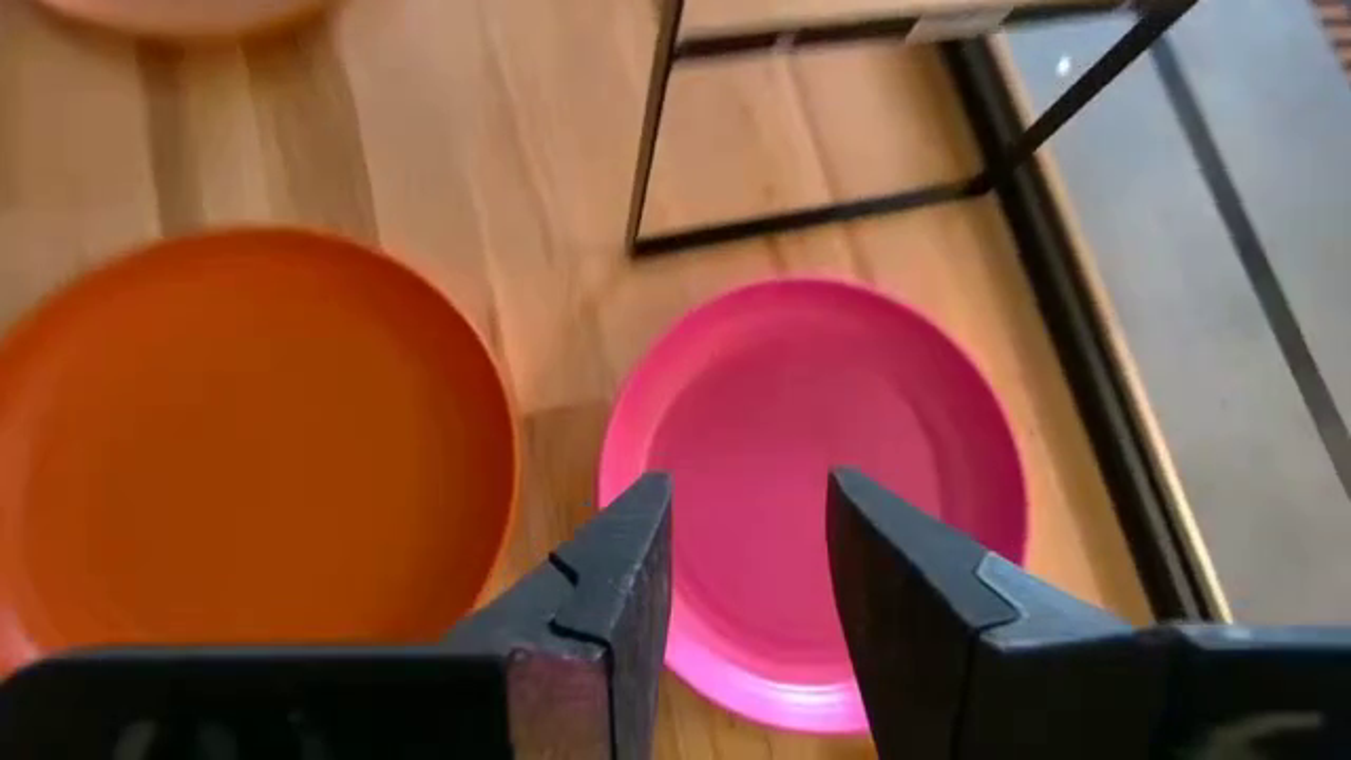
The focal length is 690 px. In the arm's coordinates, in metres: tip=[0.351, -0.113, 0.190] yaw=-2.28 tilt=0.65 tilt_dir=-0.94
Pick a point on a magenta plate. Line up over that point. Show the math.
Magenta plate: at (805, 381)
Spot straight below the gripper: (638, 544)
Offset right in the picture: about 0.078 m
Offset up in the picture: about 0.076 m
Picture right, in the arm's axes = (cos(yaw), sin(yaw)) = (cos(-2.28), sin(-2.28)) = (-0.651, -0.759)
Picture up, in the arm's axes = (-sin(yaw), cos(yaw)) = (0.759, -0.651)
Move = offset right * picture right + offset up * picture up = 0.078 * (-0.651, -0.759) + 0.076 * (0.759, -0.651) = (0.007, -0.109) m
Goal = tip + move = (0.351, -0.113) + (0.007, -0.109) = (0.358, -0.222) m
Distance to move = sqrt(0.007^2 + (-0.109)^2) = 0.109 m
Lined up already (within 0.02 m)? 0.109 >= 0.02, so no
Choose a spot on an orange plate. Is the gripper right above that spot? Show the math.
Orange plate: at (260, 435)
Spot straight below the gripper: (638, 544)
Offset right in the picture: about -0.157 m
Offset up in the picture: about 0.042 m
Picture right, in the arm's axes = (cos(yaw), sin(yaw)) = (cos(-2.28), sin(-2.28)) = (-0.651, -0.759)
Picture up, in the arm's axes = (-sin(yaw), cos(yaw)) = (0.759, -0.651)
Move = offset right * picture right + offset up * picture up = -0.157 * (-0.651, -0.759) + 0.042 * (0.759, -0.651) = (0.134, 0.092) m
Goal = tip + move = (0.351, -0.113) + (0.134, 0.092) = (0.485, -0.021) m
Distance to move = sqrt(0.134^2 + 0.092^2) = 0.163 m
Lined up (within 0.02 m)? 0.163 >= 0.02, so no
